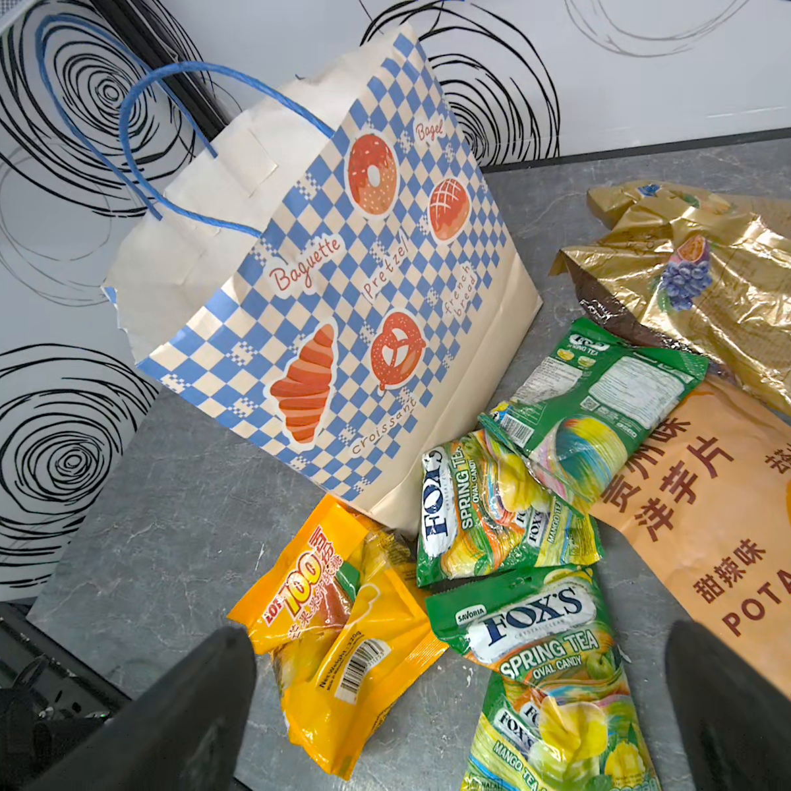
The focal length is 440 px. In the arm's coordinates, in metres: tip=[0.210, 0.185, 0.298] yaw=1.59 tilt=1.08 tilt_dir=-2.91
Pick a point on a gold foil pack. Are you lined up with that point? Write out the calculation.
Gold foil pack: at (737, 278)
Where the gripper would land if lowered straight down: (590, 677)
Offset right in the picture ≈ 0.163 m
Offset up in the picture ≈ 0.260 m
Picture right, in the arm's axes = (cos(yaw), sin(yaw)) = (cos(1.59), sin(1.59)) = (-0.019, 1.000)
Picture up, in the arm's axes = (-sin(yaw), cos(yaw)) = (-1.000, -0.019)
Move = offset right × picture right + offset up × picture up = 0.163 × (-0.019, 1.000) + 0.260 × (-1.000, -0.019) = (-0.263, 0.158) m
Goal = tip + move = (0.210, 0.185) + (-0.263, 0.158) = (-0.053, 0.343) m
Length of the move = √((-0.263)² + 0.158²) = 0.307 m
Lined up (within 0.02 m)? 0.307 ≥ 0.02, so no
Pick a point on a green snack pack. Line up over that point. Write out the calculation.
Green snack pack: at (601, 391)
Where the gripper would land if lowered straight down: (590, 677)
Offset right in the picture ≈ 0.041 m
Offset up in the picture ≈ 0.196 m
Picture right, in the arm's axes = (cos(yaw), sin(yaw)) = (cos(1.59), sin(1.59)) = (-0.019, 1.000)
Picture up, in the arm's axes = (-sin(yaw), cos(yaw)) = (-1.000, -0.019)
Move = offset right × picture right + offset up × picture up = 0.041 × (-0.019, 1.000) + 0.196 × (-1.000, -0.019) = (-0.197, 0.037) m
Goal = tip + move = (0.210, 0.185) + (-0.197, 0.037) = (0.013, 0.222) m
Length of the move = √((-0.197)² + 0.037²) = 0.200 m
Lined up before the move (within 0.02 m)? 0.200 ≥ 0.02, so no
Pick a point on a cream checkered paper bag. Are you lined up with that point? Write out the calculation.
Cream checkered paper bag: at (337, 333)
Where the gripper would land if lowered straight down: (590, 677)
Offset right in the picture ≈ -0.110 m
Offset up in the picture ≈ 0.174 m
Picture right, in the arm's axes = (cos(yaw), sin(yaw)) = (cos(1.59), sin(1.59)) = (-0.019, 1.000)
Picture up, in the arm's axes = (-sin(yaw), cos(yaw)) = (-1.000, -0.019)
Move = offset right × picture right + offset up × picture up = -0.110 × (-0.019, 1.000) + 0.174 × (-1.000, -0.019) = (-0.172, -0.113) m
Goal = tip + move = (0.210, 0.185) + (-0.172, -0.113) = (0.038, 0.072) m
Length of the move = √((-0.172)² + (-0.113)²) = 0.206 m
Lined up (within 0.02 m)? 0.206 ≥ 0.02, so no
